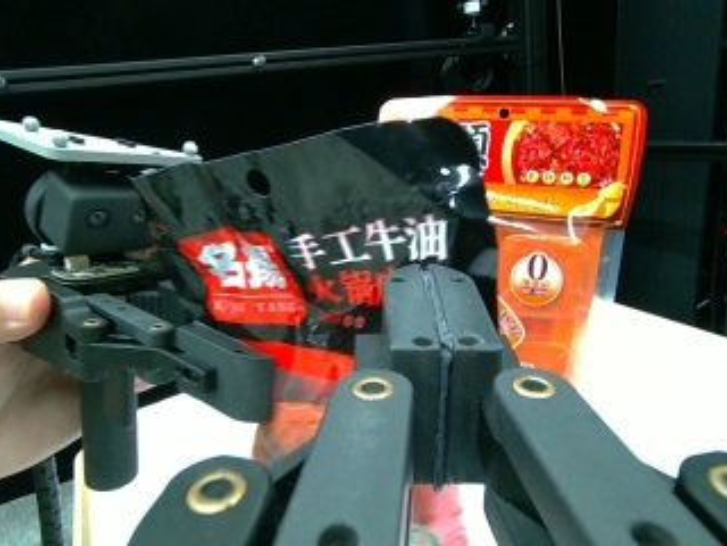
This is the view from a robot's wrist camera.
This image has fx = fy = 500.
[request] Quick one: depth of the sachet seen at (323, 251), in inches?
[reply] 5.5
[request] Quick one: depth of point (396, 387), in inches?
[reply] 2.7
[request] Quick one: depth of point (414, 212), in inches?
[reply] 5.1
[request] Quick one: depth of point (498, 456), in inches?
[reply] 2.8
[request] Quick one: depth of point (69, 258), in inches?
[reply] 8.1
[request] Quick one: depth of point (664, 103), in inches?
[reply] 52.4
